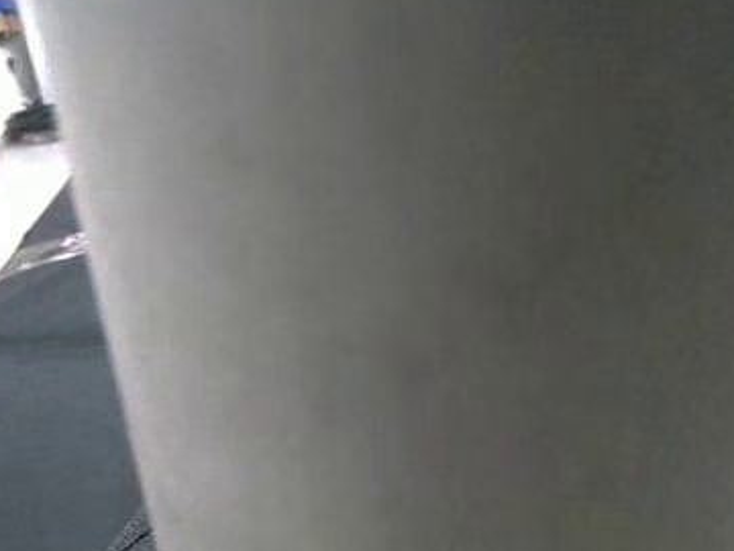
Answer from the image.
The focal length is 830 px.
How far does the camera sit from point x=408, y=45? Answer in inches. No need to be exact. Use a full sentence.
The camera sees point x=408, y=45 at a depth of 2in.

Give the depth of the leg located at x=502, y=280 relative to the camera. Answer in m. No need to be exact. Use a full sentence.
The leg located at x=502, y=280 is at a depth of 0.05m.

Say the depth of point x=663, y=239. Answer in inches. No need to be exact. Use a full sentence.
Point x=663, y=239 appears at a camera distance of 2in.

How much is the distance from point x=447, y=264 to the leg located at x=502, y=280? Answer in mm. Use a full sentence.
A string stretched from point x=447, y=264 to the leg located at x=502, y=280 would measure 3mm.

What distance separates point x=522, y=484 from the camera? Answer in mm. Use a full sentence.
Point x=522, y=484 has a depth from the camera of 50mm.

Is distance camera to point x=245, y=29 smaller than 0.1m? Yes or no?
yes

